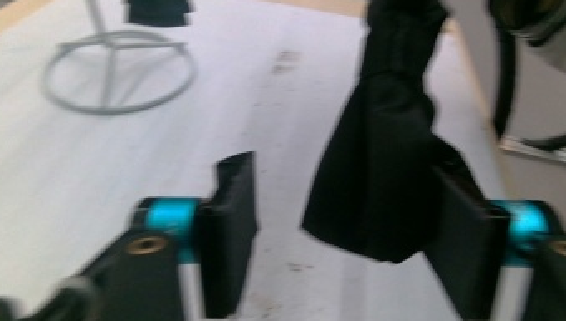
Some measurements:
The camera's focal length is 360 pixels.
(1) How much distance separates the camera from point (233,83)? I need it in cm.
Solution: Close to 36.1 centimeters.
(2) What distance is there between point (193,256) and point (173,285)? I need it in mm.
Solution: The distance is about 24 millimeters.
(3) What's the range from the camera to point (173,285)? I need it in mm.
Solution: Estimated at 61 millimeters.
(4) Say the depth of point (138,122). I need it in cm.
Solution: Point (138,122) sits about 31.3 centimeters away.
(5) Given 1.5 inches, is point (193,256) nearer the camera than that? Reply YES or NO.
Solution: NO
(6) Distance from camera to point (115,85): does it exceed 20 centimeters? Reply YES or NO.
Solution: YES
